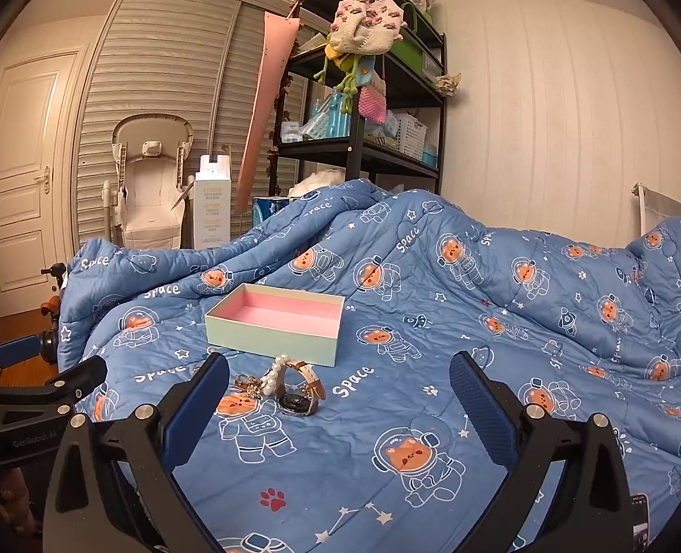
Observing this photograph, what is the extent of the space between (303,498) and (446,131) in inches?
66.42

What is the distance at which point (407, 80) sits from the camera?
1.040 m

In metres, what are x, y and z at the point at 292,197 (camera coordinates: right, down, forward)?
(-0.166, -0.273, 0.912)

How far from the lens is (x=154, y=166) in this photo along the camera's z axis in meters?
1.156

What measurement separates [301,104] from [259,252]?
1865 mm

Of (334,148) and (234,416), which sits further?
(334,148)

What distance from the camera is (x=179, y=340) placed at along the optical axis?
357 millimetres

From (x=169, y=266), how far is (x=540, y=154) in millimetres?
1576

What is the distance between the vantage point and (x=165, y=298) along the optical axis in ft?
1.427

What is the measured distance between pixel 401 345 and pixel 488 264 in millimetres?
302

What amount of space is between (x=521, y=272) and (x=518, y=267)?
0.013m

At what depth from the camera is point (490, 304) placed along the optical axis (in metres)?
0.552

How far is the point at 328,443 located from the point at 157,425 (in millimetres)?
222

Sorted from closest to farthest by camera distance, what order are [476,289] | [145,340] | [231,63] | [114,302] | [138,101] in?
[145,340], [114,302], [476,289], [138,101], [231,63]

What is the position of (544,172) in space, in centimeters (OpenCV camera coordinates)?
(102.6, -51.9, 102.4)

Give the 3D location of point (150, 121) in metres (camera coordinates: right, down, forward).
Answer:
(-1.015, -0.829, 1.030)

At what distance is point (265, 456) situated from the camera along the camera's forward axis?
0.675 feet

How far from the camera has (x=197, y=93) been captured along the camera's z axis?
1232 millimetres

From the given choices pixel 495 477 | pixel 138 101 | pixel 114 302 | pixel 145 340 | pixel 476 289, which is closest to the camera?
pixel 495 477

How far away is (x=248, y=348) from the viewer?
1.220 feet

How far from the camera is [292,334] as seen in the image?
35.9cm

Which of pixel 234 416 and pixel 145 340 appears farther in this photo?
pixel 145 340

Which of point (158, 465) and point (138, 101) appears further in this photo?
point (138, 101)
